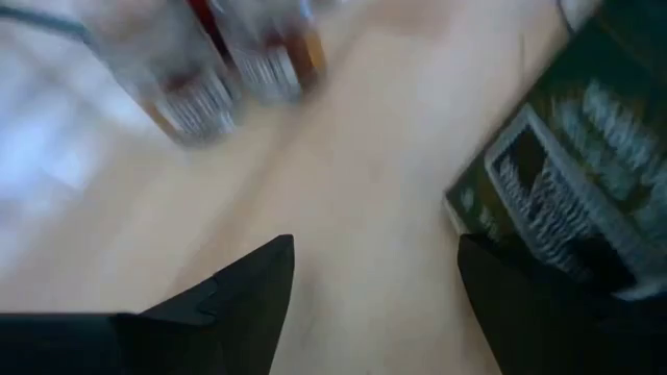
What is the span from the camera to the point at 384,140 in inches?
5.79

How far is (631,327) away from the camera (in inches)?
1.98

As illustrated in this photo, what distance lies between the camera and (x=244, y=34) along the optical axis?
0.437 ft

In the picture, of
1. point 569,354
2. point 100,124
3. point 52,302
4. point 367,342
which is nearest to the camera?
point 569,354

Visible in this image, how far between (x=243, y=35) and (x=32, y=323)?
124mm

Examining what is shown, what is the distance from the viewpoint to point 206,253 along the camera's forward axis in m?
0.13

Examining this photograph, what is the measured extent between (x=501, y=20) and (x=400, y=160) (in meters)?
0.10

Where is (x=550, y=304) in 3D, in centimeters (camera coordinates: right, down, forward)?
(4.0, 2.1, 6.2)

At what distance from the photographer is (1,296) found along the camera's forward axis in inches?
5.30

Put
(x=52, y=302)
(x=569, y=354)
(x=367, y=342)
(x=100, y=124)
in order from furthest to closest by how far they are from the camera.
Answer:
(x=100, y=124) > (x=52, y=302) > (x=367, y=342) > (x=569, y=354)

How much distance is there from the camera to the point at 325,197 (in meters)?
0.14

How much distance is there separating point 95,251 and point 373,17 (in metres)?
0.18

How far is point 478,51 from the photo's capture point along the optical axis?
0.16 m

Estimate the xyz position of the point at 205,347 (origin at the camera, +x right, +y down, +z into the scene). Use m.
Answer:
(-0.021, 0.025, 0.053)

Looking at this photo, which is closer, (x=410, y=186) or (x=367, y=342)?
(x=367, y=342)

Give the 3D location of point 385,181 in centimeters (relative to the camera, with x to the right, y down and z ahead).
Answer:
(2.0, -0.4, 13.8)

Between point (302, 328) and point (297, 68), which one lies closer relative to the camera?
point (302, 328)

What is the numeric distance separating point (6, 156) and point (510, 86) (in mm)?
252

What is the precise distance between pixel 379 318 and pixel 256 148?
9.0 cm

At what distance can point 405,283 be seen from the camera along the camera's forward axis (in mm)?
118

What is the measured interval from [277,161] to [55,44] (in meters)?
0.19

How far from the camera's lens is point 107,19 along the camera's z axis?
0.11 m
